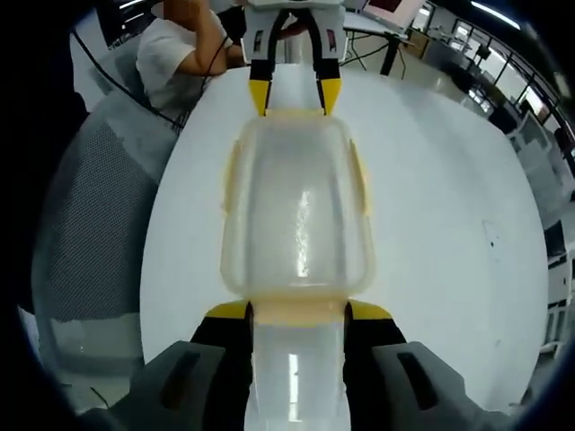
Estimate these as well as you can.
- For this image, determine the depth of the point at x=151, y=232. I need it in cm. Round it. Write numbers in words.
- twenty-two centimetres
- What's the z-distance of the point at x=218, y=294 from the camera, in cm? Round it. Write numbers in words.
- nineteen centimetres
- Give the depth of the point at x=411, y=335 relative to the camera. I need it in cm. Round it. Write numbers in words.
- seventeen centimetres
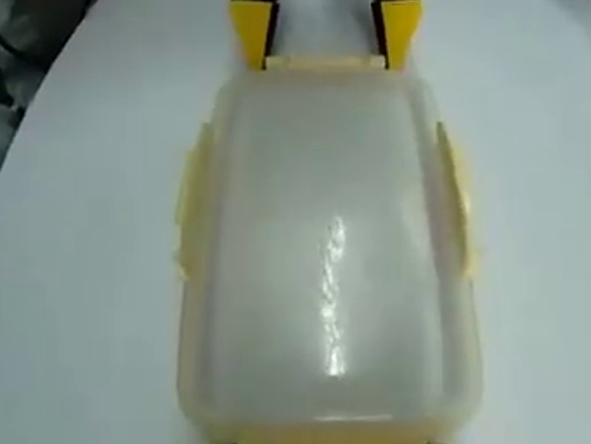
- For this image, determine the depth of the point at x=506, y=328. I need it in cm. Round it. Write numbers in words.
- thirteen centimetres
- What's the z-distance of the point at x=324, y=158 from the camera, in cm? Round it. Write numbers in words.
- seventeen centimetres
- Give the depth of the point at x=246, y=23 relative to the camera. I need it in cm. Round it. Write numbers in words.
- sixteen centimetres
